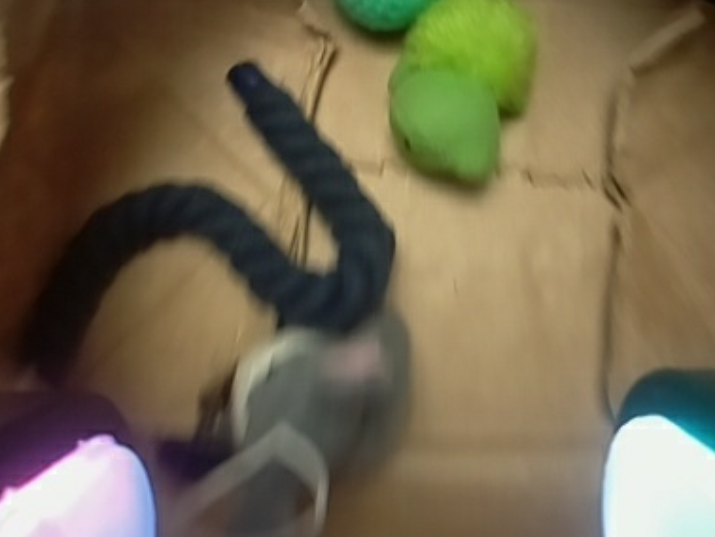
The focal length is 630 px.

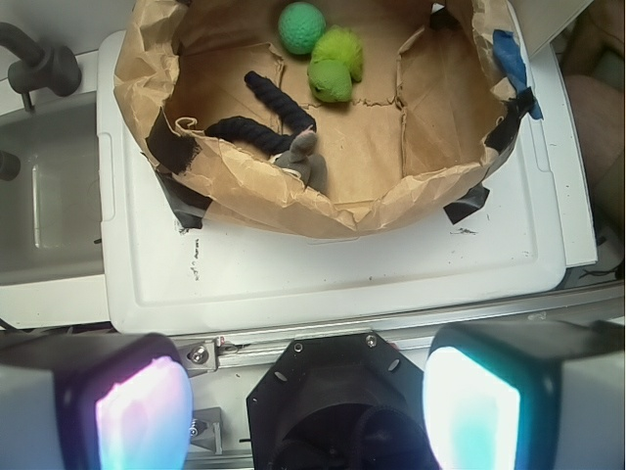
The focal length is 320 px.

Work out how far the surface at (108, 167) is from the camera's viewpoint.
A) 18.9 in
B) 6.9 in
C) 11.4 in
C
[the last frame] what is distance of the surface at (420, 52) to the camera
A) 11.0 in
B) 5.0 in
A
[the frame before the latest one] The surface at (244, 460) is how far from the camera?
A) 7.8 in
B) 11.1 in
A
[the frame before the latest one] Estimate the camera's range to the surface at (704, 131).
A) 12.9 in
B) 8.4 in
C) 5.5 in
B
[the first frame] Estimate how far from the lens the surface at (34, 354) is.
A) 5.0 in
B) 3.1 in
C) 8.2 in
C
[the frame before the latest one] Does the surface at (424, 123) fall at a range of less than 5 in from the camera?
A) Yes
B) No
B
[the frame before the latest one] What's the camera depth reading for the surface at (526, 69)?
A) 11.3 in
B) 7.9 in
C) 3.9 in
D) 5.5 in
B
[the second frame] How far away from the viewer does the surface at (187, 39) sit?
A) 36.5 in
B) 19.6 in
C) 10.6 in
C
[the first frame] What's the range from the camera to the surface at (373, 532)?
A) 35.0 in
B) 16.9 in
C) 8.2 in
C
